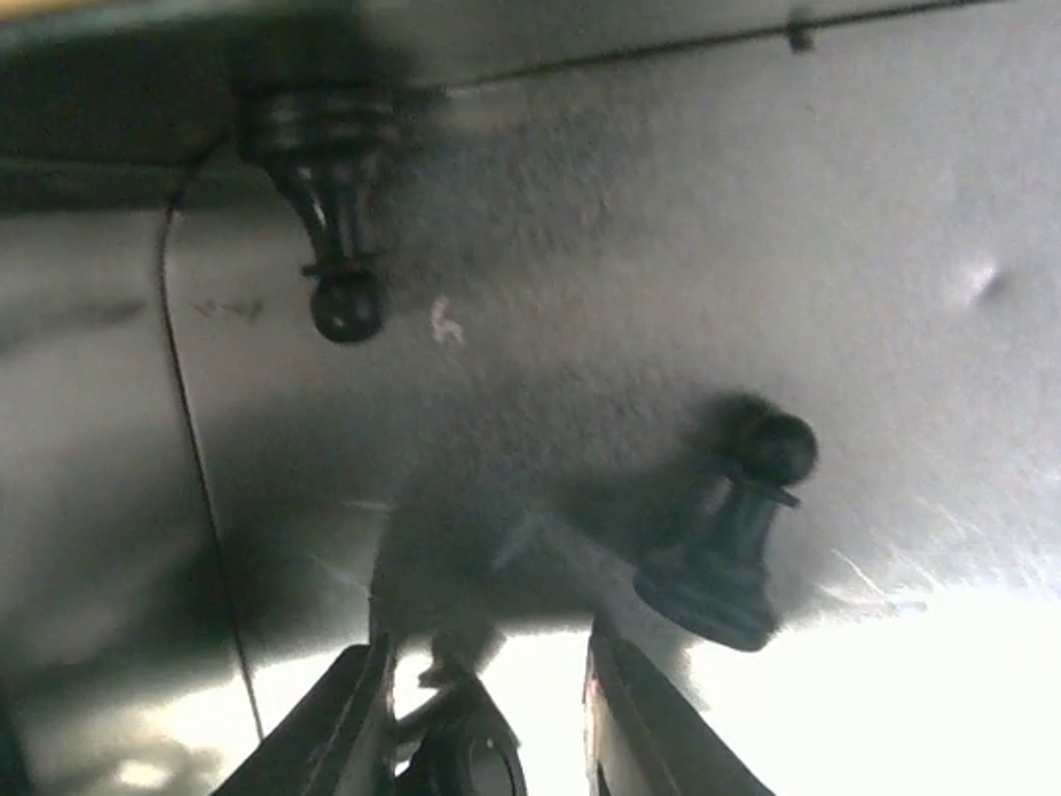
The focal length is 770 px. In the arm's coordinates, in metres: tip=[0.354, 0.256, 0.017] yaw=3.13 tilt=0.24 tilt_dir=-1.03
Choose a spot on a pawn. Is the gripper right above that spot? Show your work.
Pawn: at (714, 598)
Going straight down, the gripper lands at: (493, 665)
Gap right in the image ≈ 0.025 m
Gap up in the image ≈ 0.015 m
Image right, in the arm's axes = (cos(yaw), sin(yaw)) = (cos(3.13), sin(3.13)) = (-1.000, 0.012)
Image up, in the arm's axes = (-sin(yaw), cos(yaw)) = (-0.012, -1.000)
Move = gap right * image right + gap up * image up = 0.025 * (-1.000, 0.012) + 0.015 * (-0.012, -1.000) = (-0.025, -0.015) m
Target = tip + move = (0.354, 0.256) + (-0.025, -0.015) = (0.329, 0.241) m
Length of the move = sqrt((-0.025)^2 + (-0.015)^2) = 0.029 m
Lined up (within 0.02 m)? 0.029 >= 0.02, so no
